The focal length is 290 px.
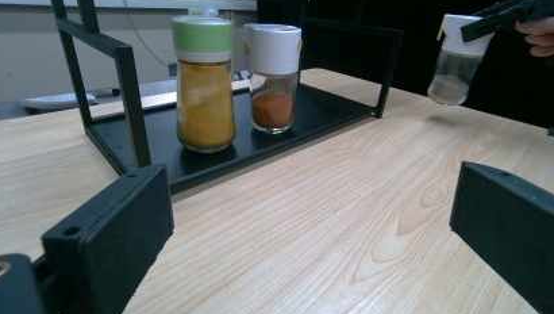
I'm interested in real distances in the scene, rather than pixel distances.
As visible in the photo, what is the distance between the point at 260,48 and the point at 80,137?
28.0 centimetres

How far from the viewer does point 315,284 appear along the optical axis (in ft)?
0.725

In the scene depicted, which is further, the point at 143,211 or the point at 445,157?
the point at 445,157

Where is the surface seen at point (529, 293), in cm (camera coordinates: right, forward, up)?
(6.2, 7.2, -3.3)

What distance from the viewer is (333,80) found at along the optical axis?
0.773m

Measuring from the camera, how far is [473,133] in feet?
1.651

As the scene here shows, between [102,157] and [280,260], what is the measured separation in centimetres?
26.8

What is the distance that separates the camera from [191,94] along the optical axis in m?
0.337

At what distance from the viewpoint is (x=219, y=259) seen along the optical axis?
23.8cm

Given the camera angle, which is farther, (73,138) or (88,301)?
(73,138)

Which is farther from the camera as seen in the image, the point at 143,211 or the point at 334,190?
the point at 334,190

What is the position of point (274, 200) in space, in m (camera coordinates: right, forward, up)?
(-0.002, 0.311, -0.046)

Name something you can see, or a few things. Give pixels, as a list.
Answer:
- white-capped clear shaker jar (458, 57)

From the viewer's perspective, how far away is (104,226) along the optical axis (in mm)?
61

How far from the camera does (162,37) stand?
4.982 ft

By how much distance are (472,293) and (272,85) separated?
12.13 inches

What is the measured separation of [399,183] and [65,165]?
396 mm

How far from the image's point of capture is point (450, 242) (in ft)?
0.875
